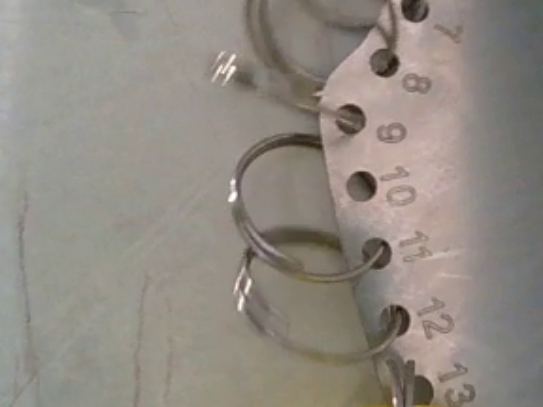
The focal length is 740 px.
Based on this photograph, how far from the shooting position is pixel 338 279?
107mm

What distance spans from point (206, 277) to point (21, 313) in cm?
2.6

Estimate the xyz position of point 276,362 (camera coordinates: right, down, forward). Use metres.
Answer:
(0.001, 0.023, 0.108)

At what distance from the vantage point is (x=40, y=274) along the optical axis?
0.112 meters

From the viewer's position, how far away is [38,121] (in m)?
0.115

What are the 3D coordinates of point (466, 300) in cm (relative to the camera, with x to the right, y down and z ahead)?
(2.8, 1.4, 10.4)

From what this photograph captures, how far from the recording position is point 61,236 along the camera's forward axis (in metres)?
0.113

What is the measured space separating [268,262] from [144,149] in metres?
0.025

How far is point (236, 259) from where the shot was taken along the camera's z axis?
110 millimetres

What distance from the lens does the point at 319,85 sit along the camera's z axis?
4.40 inches

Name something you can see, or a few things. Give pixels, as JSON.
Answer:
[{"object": "keyring", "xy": [379, 255]}]

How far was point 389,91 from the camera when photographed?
109mm

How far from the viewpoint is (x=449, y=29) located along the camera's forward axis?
0.108 metres

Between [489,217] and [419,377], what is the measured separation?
25 mm

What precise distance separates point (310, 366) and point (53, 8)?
0.216 feet
